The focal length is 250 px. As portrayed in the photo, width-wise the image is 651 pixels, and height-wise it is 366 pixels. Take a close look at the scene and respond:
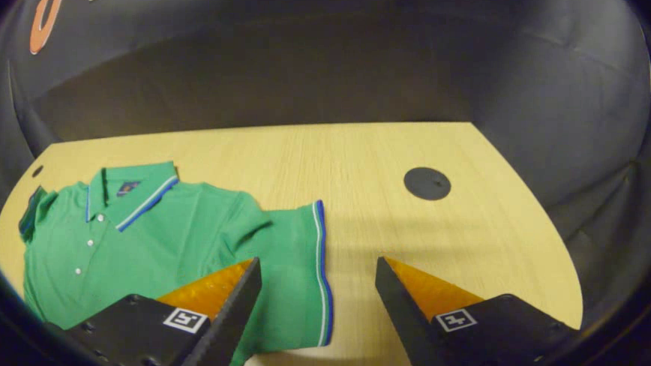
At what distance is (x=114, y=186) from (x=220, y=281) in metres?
0.285

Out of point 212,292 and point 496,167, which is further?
point 496,167

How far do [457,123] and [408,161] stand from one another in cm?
16.8

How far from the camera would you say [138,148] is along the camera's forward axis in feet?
1.064

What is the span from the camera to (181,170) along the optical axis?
28.5cm

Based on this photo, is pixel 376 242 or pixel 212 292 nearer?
pixel 212 292

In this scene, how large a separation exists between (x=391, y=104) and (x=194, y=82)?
11.47 inches

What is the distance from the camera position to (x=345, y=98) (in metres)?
0.318

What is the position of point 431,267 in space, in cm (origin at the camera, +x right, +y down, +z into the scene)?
(8.4, 7.9, 16.9)

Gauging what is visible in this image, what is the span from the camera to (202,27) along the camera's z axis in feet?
0.661

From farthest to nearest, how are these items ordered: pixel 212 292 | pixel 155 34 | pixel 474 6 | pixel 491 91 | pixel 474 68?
pixel 491 91 > pixel 474 68 > pixel 155 34 > pixel 474 6 > pixel 212 292

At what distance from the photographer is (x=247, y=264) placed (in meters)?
0.141

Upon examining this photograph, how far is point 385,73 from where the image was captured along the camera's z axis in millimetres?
279

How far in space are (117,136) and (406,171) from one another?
1.795 feet

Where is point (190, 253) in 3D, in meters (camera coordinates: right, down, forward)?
(-0.125, 0.080, 0.192)

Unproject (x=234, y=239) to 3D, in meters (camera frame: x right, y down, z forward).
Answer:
(-0.081, 0.060, 0.201)

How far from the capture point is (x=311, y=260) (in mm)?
182

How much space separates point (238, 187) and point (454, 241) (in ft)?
0.757

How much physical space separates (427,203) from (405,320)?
156mm

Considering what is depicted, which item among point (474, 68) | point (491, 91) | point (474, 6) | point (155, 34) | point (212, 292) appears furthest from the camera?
point (491, 91)

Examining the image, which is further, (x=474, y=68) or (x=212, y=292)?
(x=474, y=68)

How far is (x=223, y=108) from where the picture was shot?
324mm

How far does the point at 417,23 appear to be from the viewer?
8.23 inches
